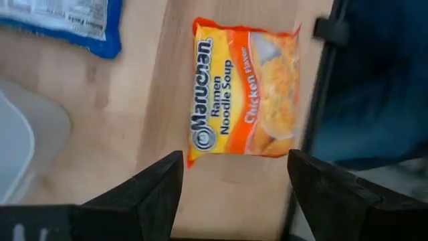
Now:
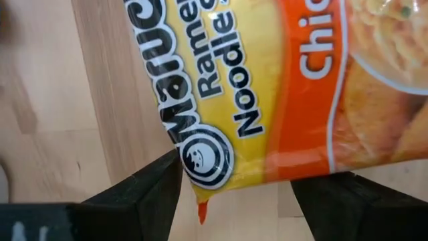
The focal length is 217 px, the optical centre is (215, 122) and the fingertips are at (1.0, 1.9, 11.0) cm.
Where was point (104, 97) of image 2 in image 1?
[155, 99]
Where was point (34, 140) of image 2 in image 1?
[99, 113]
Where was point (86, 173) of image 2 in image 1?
[125, 140]
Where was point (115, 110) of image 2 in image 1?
[158, 107]
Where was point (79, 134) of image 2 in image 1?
[131, 116]
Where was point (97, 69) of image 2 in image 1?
[156, 85]
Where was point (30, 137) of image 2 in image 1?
[98, 111]
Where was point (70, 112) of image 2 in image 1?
[131, 103]
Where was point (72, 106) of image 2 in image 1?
[133, 100]
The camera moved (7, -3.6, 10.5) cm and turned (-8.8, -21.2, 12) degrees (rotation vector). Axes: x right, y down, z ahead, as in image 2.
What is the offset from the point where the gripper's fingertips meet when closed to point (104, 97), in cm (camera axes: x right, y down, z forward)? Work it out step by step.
Match in image 1: (155, 99)
Lens distortion: small
Corrected for the turn = (155, 99) rotated by (8.8, 21.2, -12) degrees = (229, 70)
Parallax in x = 229 − 104 = 125 px
Pixels from centre = 229 − 215 = 14 px
Depth = (focal length × move right − pixels from centre × move ahead) / parallax = (217 × 7 − 14 × 10.5) / 125 = (1519 − 147) / 125 = 1372 / 125 = 11.0 cm
Right of the camera = (x − centre x) × depth / focal length = (104 − 215) × 11.0 / 217 = -5.6 cm
Down from the camera = (y − centre y) × depth / focal length = (97 − 122) × 11.0 / 217 = -1.3 cm
From the fingertips = (right, down, depth) − fingertips = (-5.6, -1.3, 11.0) − (1.0, 1.9, 11.0) = (-6.6, -3.2, 0.0) cm
Would closing now pinch that exact spot? no
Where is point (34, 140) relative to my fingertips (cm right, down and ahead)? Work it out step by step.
Match in image 1: (99, 113)
Lens distortion: small
Corrected for the turn = (99, 113) rotated by (8.8, 21.2, -12) degrees = (185, 96)
Parallax in x = 185 − 34 = 151 px
Pixels from centre = 185 − 215 = -30 px
Depth = (focal length × move right − pixels from centre × move ahead) / parallax = (217 × 7 − (-30) × 10.5) / 151 = (1519 − (-315)) / 151 = 1834 / 151 = 12.1 cm
Right of the camera = (x − centre x) × depth / focal length = (34 − 215) × 12.1 / 217 = -10.1 cm
Down from the camera = (y − centre y) × depth / focal length = (140 − 122) × 12.1 / 217 = 1.0 cm
From the fingertips = (right, down, depth) − fingertips = (-10.1, 1.0, 12.1) − (1.0, 1.9, 11.0) = (-11.1, -0.9, 1.1) cm
Would closing now pinch that exact spot? no
